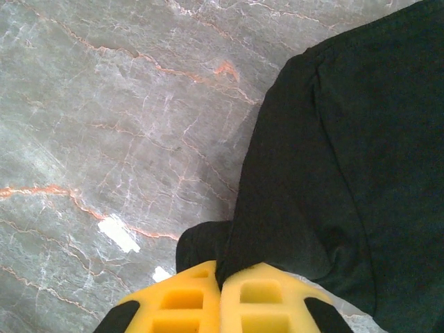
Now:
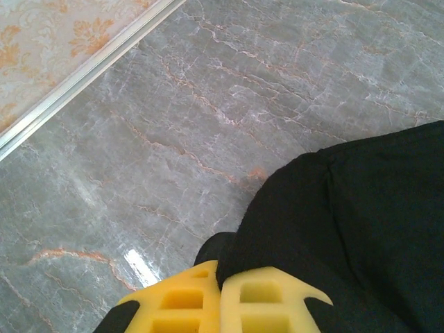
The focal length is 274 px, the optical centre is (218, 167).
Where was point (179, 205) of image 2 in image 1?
[141, 117]
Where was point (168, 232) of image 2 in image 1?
[132, 149]
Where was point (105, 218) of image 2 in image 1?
[56, 145]
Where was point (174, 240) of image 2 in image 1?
[141, 157]
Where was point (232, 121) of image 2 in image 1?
[188, 11]
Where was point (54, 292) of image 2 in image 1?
[10, 237]
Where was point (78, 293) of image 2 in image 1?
[39, 233]
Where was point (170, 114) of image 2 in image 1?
[113, 10]
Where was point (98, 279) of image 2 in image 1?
[60, 214]
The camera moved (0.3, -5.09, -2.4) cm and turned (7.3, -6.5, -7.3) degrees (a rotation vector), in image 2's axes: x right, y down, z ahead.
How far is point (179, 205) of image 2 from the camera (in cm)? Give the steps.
In image 1: (141, 117)
Lens distortion: small
Without the rotation = (141, 117) rotated by (-7.3, 6.5, 7.3) degrees = (179, 146)
Shift in y = 146 - 205 = -59 px
Pixels from centre = 146 - 167 = -21 px
Depth = (focal length × move down - pixels from centre × move ahead) / shift = (274 × (-5.09) - (-21) × (-2.4)) / (-59) = (-1394.66 - 50.4) / (-59) = -1445.06 / (-59) = 24.5 cm
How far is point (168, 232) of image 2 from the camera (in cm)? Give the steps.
In image 1: (132, 149)
Lens distortion: small
Without the rotation = (132, 149) rotated by (-7.3, 6.5, 7.3) degrees = (166, 175)
Shift in y = 175 - 232 = -57 px
Pixels from centre = 175 - 167 = 8 px
Depth = (focal length × move down - pixels from centre × move ahead) / shift = (274 × (-5.09) - 8 × (-2.4)) / (-57) = (-1394.66 - (-19.2)) / (-57) = -1375.46 / (-57) = 24.1 cm
